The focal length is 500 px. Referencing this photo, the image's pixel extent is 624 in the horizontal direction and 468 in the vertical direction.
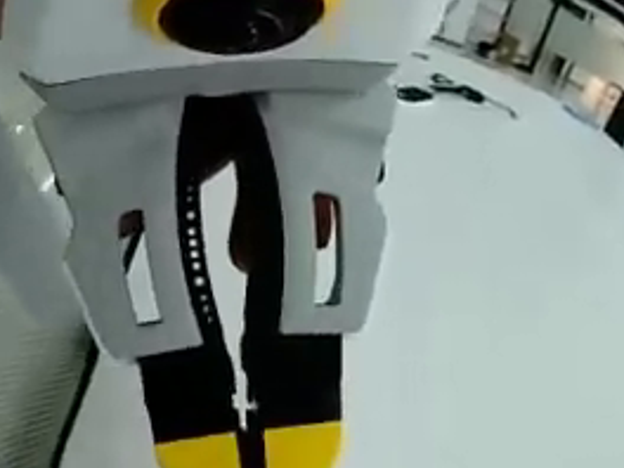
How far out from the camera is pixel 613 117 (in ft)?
9.17

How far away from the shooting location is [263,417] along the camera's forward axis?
0.12 metres

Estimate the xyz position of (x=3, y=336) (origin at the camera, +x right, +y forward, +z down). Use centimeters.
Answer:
(-15.1, 21.0, 4.2)

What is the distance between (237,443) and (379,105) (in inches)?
3.58

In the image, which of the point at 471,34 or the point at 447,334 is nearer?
the point at 447,334

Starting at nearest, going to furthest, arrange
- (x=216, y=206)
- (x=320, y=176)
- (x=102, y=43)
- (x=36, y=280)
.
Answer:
(x=102, y=43), (x=320, y=176), (x=36, y=280), (x=216, y=206)

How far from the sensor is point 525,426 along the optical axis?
0.968 feet

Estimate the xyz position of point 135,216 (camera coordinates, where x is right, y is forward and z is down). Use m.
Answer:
(-0.041, 0.113, -0.006)

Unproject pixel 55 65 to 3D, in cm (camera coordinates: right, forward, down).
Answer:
(-4.1, 7.5, -3.2)

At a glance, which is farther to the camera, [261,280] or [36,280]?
[36,280]

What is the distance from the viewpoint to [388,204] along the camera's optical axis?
48.1 cm

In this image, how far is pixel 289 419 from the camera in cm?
11.9

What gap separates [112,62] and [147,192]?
0.125ft

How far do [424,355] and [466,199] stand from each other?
0.28 meters

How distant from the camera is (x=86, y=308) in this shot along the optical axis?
0.11 meters

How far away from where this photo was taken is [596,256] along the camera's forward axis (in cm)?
57.0

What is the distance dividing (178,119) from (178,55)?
2.8cm

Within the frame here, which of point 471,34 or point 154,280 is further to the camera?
point 471,34

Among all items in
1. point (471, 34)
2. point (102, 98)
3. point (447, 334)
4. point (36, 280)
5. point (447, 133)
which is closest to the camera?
point (102, 98)

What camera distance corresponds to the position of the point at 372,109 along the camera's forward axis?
0.12 metres

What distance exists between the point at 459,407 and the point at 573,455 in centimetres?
9.5

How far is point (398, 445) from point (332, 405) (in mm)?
155

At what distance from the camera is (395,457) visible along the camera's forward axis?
24.6 cm
